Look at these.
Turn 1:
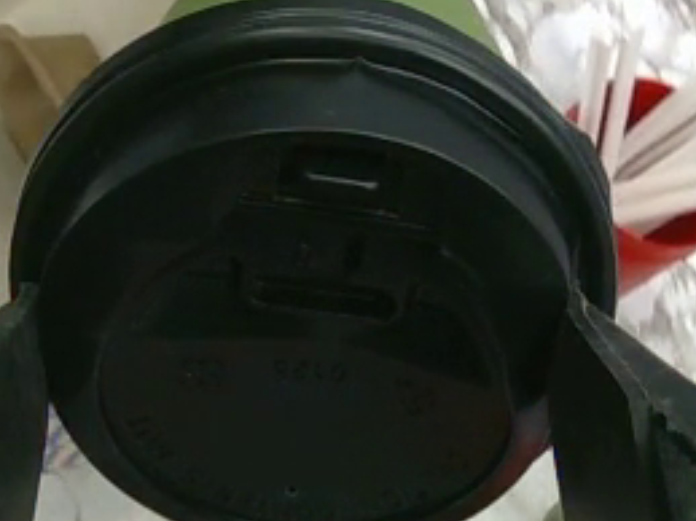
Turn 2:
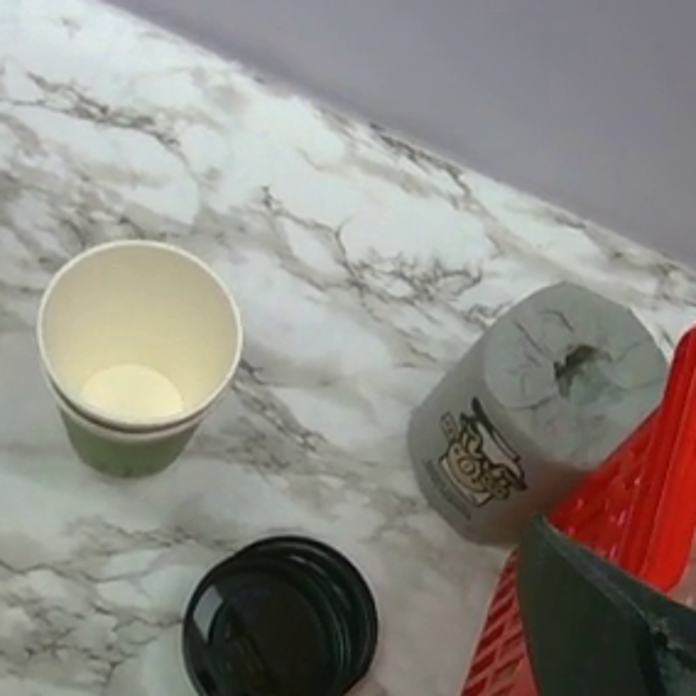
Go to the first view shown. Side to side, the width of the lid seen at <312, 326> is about 8.3 cm.
